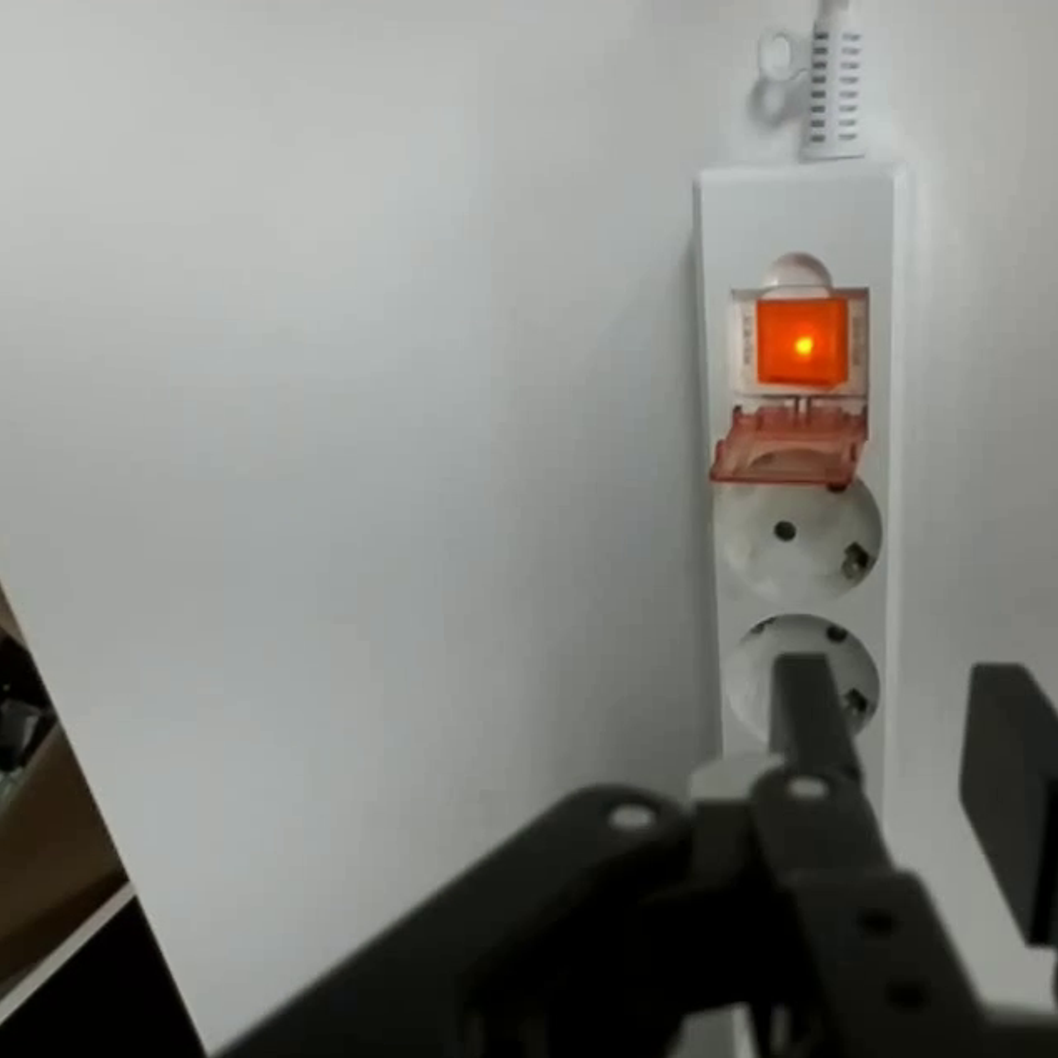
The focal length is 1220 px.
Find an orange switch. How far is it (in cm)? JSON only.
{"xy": [800, 322], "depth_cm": 28.0}
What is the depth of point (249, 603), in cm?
39.4
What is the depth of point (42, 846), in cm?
91.5
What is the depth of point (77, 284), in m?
0.37
